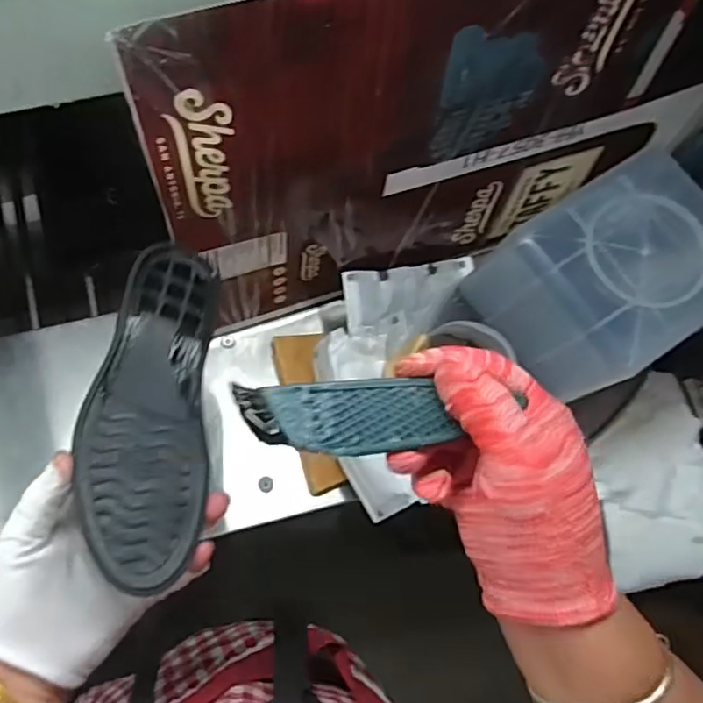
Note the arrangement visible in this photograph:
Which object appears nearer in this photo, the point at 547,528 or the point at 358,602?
the point at 547,528

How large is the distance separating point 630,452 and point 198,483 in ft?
1.404

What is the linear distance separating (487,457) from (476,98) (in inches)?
10.87

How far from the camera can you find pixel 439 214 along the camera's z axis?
565 mm

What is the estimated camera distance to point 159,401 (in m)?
0.342

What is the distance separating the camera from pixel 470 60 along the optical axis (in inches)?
16.15

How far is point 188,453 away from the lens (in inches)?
13.53

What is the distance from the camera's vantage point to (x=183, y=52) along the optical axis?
1.088ft

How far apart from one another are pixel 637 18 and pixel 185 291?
1.139 feet

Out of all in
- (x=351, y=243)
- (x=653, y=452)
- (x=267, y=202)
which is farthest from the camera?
(x=653, y=452)

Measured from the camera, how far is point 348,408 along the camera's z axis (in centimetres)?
29.2

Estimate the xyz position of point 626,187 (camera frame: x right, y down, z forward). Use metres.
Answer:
(0.196, -0.121, 0.496)

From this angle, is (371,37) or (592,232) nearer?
(371,37)

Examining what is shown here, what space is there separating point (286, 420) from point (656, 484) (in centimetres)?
44.2

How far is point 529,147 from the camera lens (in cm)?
52.1

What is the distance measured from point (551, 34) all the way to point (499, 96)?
4.8 centimetres

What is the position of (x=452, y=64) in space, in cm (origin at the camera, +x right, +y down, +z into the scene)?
(6.0, -18.4, 41.0)

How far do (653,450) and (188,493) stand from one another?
0.452 metres

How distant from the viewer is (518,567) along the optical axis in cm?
28.6

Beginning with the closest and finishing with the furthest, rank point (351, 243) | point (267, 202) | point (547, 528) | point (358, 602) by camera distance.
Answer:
point (547, 528) → point (267, 202) → point (351, 243) → point (358, 602)

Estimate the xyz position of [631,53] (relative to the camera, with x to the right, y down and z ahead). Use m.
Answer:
(0.189, -0.209, 0.471)

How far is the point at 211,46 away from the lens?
33.5cm

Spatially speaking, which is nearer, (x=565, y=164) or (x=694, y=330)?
(x=694, y=330)
